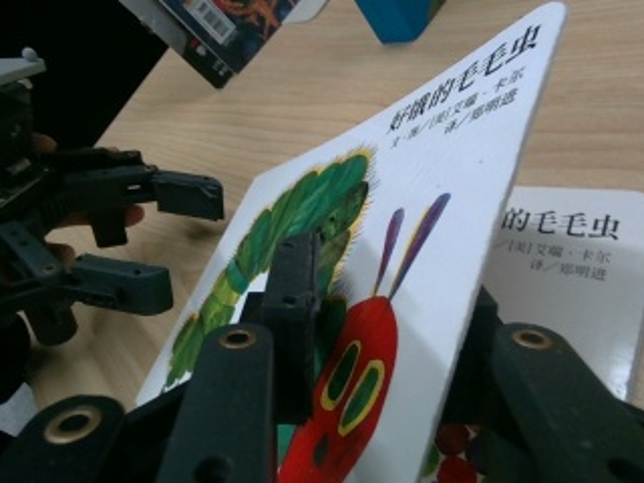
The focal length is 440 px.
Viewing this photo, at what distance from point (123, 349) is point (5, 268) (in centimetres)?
8.9

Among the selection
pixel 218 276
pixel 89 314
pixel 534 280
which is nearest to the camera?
pixel 534 280

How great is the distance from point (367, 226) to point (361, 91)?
16.5 centimetres

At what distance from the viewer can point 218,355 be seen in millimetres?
67

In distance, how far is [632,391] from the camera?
110 millimetres

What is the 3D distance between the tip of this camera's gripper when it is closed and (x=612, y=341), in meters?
0.072

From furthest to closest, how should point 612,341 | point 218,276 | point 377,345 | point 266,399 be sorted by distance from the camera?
point 218,276 → point 612,341 → point 377,345 → point 266,399

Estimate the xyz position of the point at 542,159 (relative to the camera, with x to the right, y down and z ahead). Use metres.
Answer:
(0.080, -0.030, 0.158)

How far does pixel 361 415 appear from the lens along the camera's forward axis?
0.246 feet

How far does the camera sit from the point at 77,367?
0.291 meters

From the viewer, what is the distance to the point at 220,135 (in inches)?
13.05

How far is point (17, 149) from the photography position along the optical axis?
0.220m

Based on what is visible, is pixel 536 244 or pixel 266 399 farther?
pixel 536 244

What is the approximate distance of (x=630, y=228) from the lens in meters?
0.127

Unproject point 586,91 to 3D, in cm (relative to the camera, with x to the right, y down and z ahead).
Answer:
(9.8, -5.6, 16.1)

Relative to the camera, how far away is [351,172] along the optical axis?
0.146 metres

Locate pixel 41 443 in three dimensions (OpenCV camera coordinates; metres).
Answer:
(-0.033, 0.024, 0.051)

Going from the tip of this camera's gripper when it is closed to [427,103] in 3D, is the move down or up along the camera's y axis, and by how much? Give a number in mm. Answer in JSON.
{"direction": "up", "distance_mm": 42}

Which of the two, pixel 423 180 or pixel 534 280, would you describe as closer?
pixel 423 180

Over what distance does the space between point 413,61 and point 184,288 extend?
182 millimetres

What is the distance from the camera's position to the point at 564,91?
0.167 metres

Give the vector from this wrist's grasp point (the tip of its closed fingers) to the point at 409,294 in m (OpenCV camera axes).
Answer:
(0.006, 0.003, -0.034)

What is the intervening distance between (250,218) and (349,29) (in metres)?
0.162

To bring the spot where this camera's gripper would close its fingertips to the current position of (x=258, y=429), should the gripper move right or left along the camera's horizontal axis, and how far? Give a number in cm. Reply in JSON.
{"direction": "left", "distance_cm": 1.7}

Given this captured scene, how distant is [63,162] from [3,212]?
0.162 ft

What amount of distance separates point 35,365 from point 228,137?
0.745 ft
